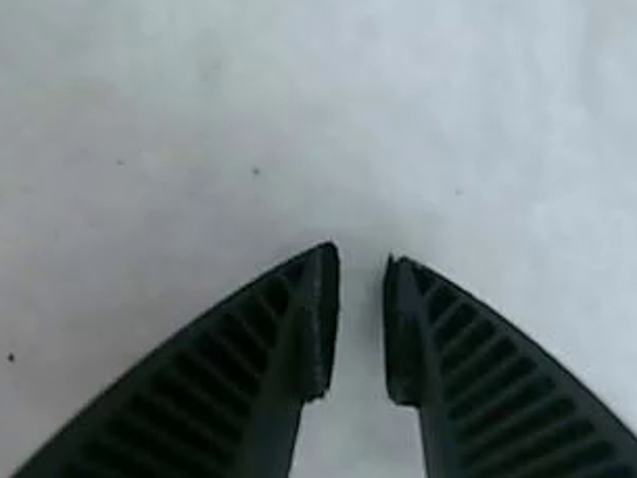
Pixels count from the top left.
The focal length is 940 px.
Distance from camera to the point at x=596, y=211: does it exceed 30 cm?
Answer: no
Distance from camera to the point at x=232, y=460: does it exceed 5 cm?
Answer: yes
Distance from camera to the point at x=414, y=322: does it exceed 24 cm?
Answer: no
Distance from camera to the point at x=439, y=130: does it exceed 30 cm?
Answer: no
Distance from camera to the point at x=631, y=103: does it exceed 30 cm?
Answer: no
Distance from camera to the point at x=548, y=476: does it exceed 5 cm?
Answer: yes
